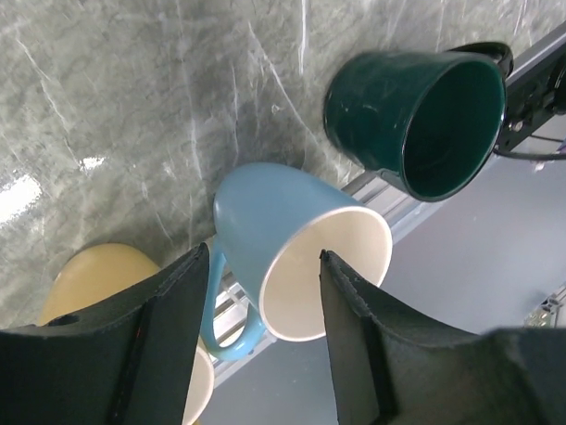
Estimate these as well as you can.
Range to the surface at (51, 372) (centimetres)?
5.0
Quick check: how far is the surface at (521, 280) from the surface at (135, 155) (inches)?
23.9
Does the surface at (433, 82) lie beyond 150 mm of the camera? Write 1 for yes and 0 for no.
1
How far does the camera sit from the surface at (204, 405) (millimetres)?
186
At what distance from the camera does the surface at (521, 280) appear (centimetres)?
57.7
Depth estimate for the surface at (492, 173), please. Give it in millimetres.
406
